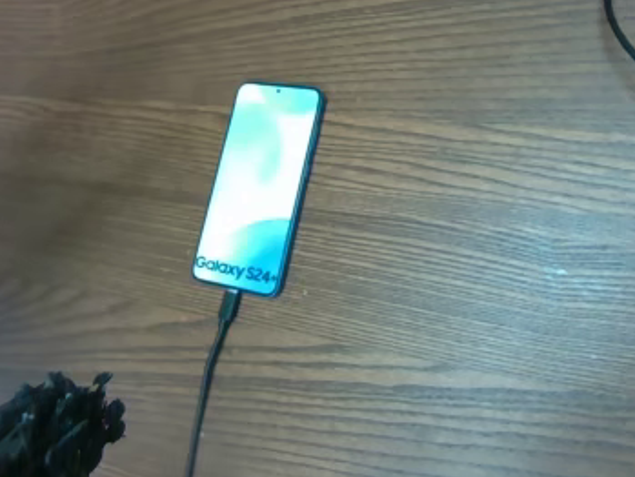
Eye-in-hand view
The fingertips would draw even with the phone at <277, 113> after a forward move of 14.2 inches.
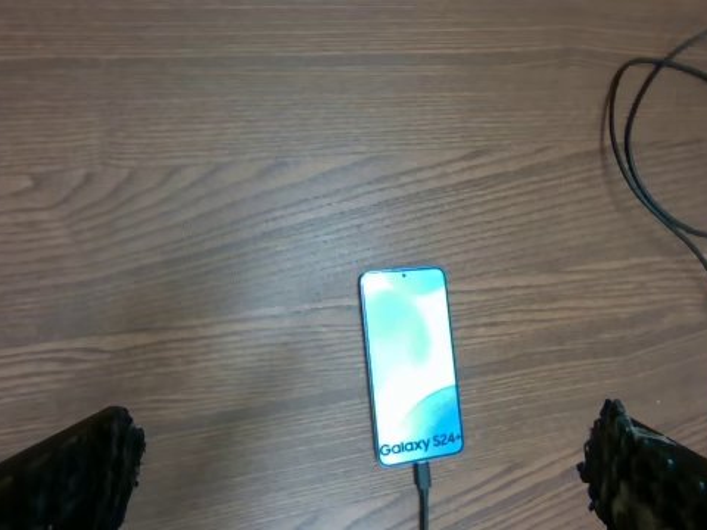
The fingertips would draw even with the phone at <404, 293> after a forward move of 11.0 inches.
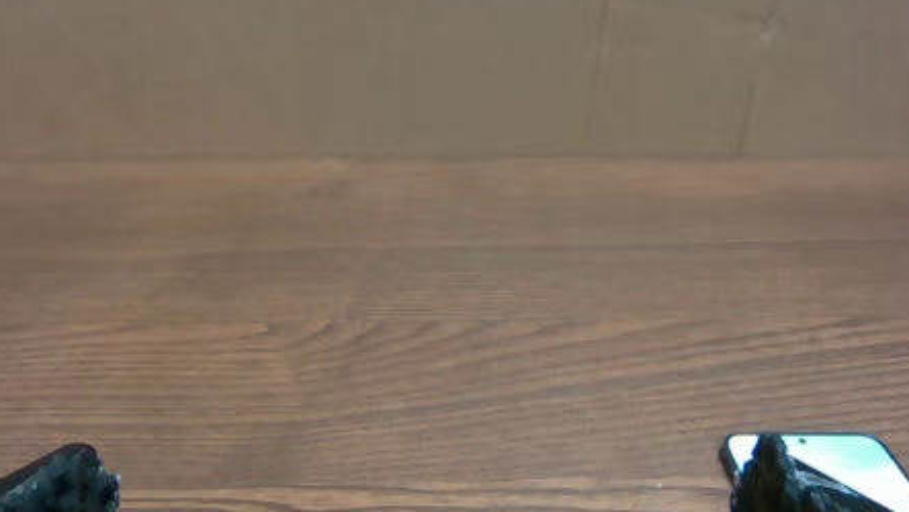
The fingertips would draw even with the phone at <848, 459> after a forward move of 6.2 inches.
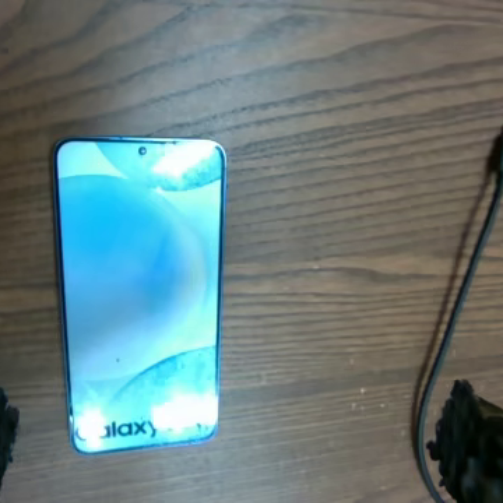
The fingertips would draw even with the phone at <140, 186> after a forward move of 4.8 inches.
